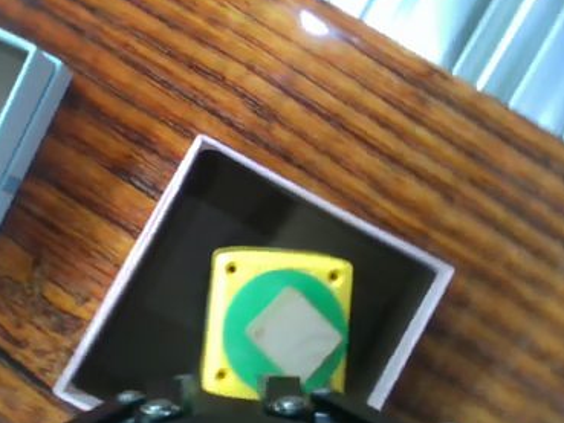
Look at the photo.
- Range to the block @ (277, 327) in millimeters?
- 292 mm
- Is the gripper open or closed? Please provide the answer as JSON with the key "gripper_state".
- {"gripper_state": "open"}
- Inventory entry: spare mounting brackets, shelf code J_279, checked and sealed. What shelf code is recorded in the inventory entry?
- The code is J_279.
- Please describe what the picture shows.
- The picture shows a square, dark-lined box with a pale pinkish rim on a wood-grain surface, holding a yellow square piece topped by a green disc and a whitish square, with parts of other objects at the edges of the view.
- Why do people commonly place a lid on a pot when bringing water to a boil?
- A lid retains heat, so the water boils sooner.
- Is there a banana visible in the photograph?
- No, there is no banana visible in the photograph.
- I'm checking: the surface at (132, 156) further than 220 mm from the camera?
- yes
